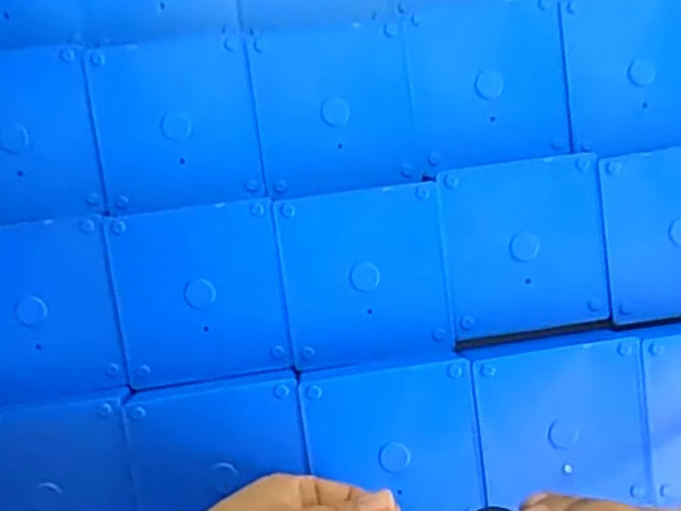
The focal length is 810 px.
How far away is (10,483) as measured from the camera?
40.3 cm

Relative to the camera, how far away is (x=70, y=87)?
18.04 inches

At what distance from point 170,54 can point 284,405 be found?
0.204 m

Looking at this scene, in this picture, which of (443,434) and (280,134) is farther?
(280,134)

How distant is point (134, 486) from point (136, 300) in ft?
0.323

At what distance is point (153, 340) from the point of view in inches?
17.21

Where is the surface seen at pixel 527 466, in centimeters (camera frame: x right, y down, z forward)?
(9.9, 11.3, 41.9)

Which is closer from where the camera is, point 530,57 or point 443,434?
point 443,434

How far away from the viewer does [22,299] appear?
0.431 meters

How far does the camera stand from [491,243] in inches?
17.60

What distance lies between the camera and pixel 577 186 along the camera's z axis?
449 mm

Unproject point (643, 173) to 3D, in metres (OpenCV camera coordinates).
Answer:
(0.167, -0.044, 0.450)

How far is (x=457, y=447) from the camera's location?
415 millimetres

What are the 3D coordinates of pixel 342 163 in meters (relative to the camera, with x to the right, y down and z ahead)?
(0.001, -0.052, 0.473)

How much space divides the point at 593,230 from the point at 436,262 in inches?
3.54

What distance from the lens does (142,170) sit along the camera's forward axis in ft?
1.521

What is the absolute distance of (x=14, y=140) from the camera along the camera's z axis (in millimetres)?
461

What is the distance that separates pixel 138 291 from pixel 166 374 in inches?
1.89

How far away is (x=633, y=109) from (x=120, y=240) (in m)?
0.302

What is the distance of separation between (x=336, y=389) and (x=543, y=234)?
0.144 m

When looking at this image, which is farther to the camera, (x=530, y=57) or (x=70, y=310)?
(x=530, y=57)
